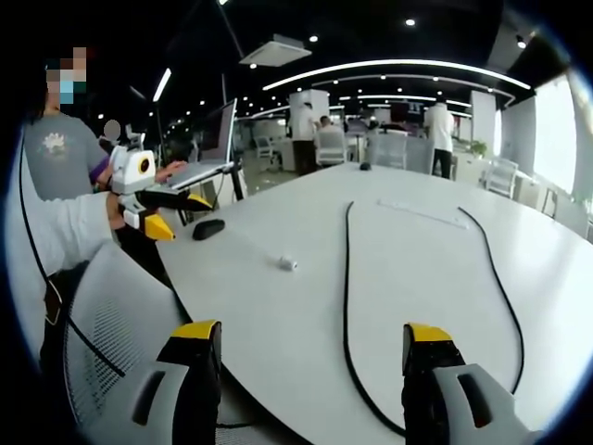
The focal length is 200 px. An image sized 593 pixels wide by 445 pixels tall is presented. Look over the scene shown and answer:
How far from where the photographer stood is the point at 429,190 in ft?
2.268

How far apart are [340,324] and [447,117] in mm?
3048

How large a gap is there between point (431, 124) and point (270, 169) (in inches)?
140.00

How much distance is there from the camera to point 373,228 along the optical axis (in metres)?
0.461

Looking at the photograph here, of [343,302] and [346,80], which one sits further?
[346,80]

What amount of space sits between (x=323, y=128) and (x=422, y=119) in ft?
5.707

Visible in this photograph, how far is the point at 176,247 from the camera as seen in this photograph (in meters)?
0.454

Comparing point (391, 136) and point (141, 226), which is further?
point (391, 136)

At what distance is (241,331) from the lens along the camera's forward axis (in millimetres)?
242

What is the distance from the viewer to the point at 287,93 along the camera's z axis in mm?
4723

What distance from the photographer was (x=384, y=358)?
18.7 cm

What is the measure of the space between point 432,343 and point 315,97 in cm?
583.1

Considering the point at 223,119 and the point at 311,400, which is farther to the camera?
the point at 223,119

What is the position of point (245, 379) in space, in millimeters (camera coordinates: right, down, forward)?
(-69, 174, 176)

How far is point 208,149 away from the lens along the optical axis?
0.733 metres

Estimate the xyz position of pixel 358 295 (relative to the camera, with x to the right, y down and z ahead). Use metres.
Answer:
(0.084, 0.099, 0.286)

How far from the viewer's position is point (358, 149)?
3.582 m

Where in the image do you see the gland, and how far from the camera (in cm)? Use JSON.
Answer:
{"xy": [288, 264], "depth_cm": 36.0}
